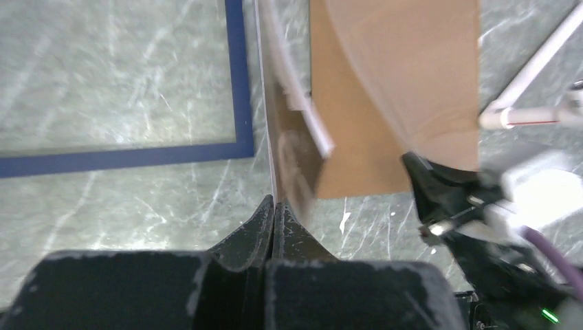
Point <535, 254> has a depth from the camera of 228 millimeters.
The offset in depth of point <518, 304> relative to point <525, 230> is 40 millimeters.
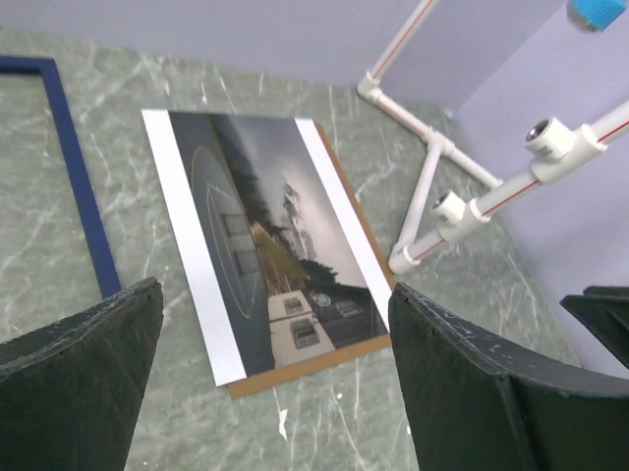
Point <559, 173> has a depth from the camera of 447 millimeters.
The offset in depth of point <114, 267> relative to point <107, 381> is 351 millimeters.
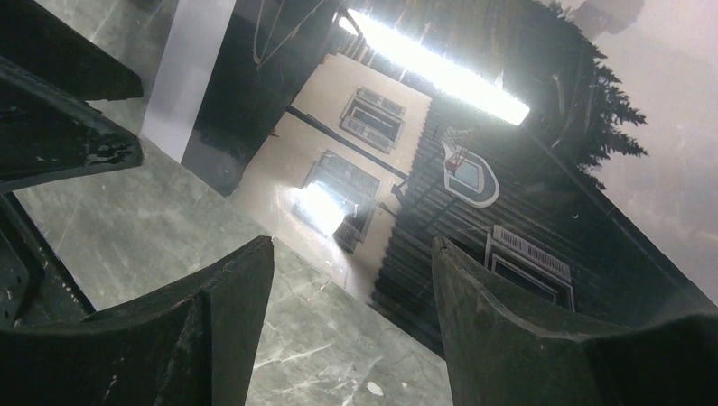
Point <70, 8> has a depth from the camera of 255 millimeters.
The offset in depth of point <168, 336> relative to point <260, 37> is -114 millimeters.
